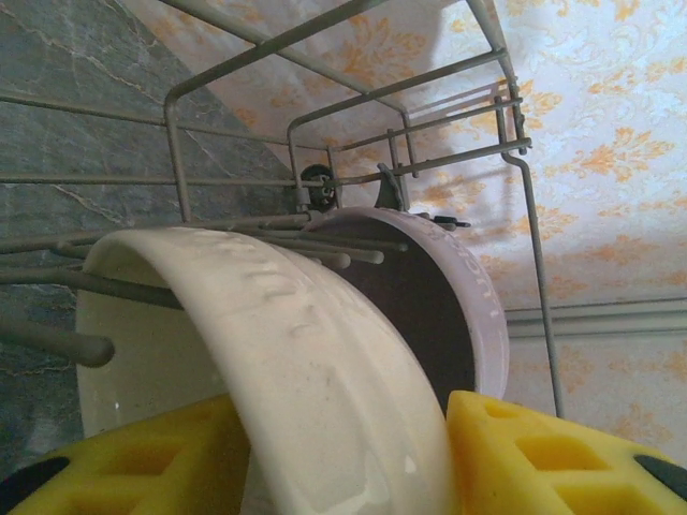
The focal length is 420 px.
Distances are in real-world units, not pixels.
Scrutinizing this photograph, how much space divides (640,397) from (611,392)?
28mm

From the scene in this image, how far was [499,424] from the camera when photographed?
0.244ft

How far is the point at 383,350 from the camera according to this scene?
2.74 inches

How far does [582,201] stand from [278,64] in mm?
263

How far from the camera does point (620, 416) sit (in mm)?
467

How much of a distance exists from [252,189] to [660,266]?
40.6 centimetres

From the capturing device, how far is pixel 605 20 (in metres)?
0.213

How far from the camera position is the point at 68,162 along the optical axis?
0.577ft

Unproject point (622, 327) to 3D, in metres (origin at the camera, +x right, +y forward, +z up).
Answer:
(0.323, 0.489, -0.087)

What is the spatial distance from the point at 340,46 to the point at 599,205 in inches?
9.86

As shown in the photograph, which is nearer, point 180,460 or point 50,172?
point 180,460

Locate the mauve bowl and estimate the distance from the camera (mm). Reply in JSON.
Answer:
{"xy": [478, 311], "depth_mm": 138}

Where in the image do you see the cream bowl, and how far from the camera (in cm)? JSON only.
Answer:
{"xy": [322, 354], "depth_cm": 5.8}

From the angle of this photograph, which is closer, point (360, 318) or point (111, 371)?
point (360, 318)

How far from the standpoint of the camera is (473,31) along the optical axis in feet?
0.739

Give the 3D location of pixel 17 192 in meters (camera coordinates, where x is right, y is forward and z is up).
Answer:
(-0.126, 0.158, 0.023)

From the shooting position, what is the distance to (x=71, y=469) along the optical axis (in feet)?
0.201

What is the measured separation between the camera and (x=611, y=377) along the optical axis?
487mm

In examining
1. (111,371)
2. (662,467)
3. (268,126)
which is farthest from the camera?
(268,126)
